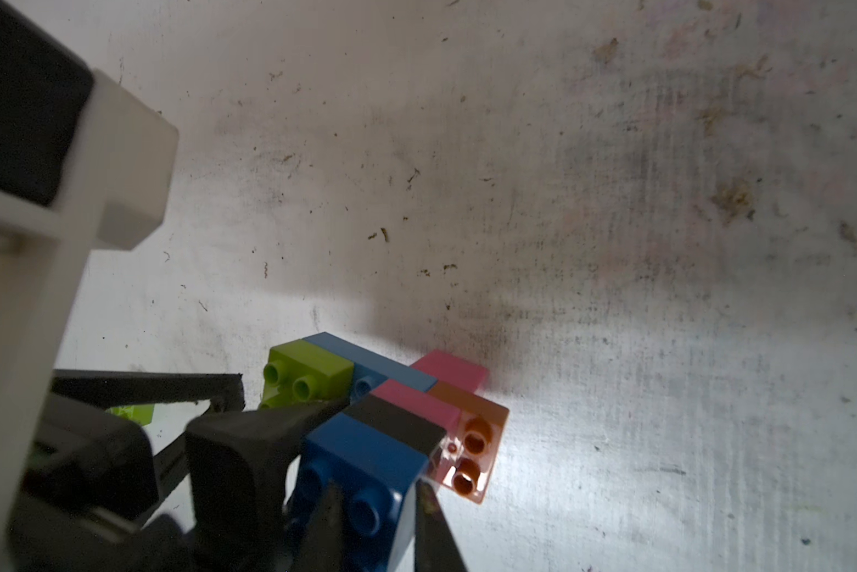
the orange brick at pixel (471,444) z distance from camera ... 147 mm
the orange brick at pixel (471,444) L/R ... Right
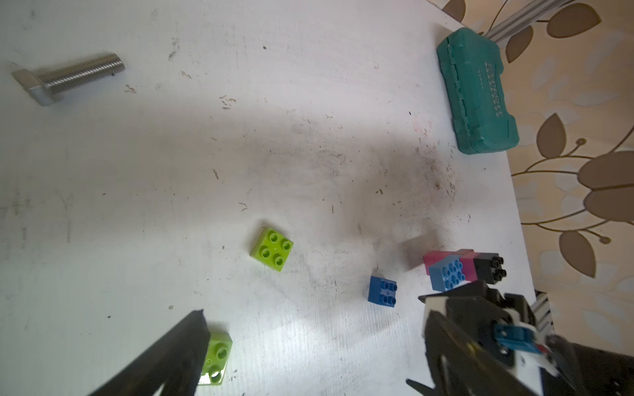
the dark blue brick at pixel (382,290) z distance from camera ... 289 mm
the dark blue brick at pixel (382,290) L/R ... Right
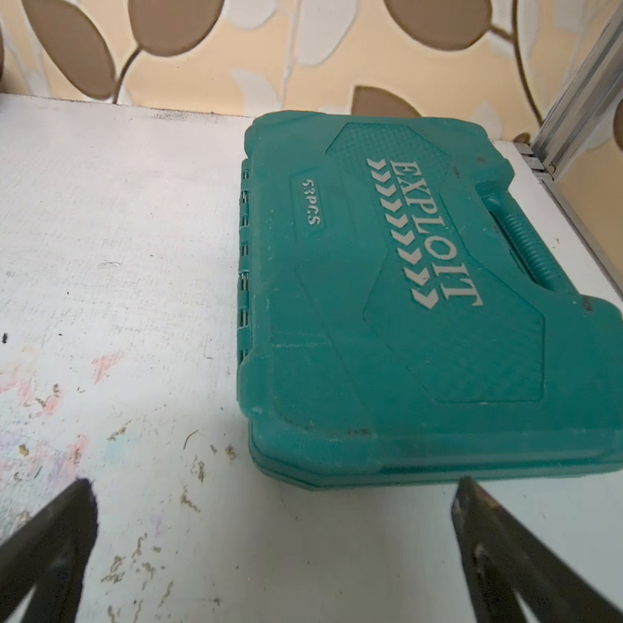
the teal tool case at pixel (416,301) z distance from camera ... 171 mm
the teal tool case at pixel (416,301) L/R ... Right
